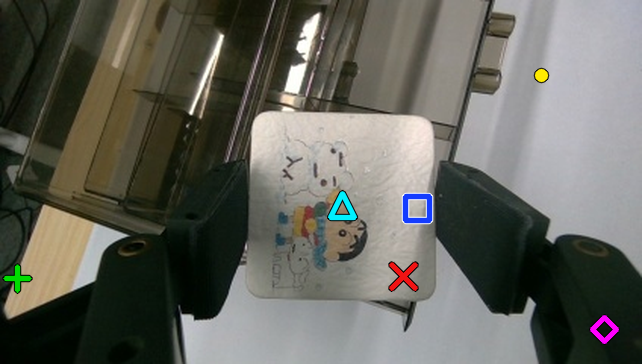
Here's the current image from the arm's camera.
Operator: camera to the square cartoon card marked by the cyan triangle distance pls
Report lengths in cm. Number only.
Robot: 10.0
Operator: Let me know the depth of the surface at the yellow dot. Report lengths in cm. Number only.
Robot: 19.7
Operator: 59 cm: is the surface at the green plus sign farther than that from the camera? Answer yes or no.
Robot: No
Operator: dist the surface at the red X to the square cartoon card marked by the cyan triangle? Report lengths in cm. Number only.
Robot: 2.8
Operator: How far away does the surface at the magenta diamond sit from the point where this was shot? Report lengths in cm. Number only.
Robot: 4.9
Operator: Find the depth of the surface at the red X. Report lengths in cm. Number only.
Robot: 9.8
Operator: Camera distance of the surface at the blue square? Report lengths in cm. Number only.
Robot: 9.9
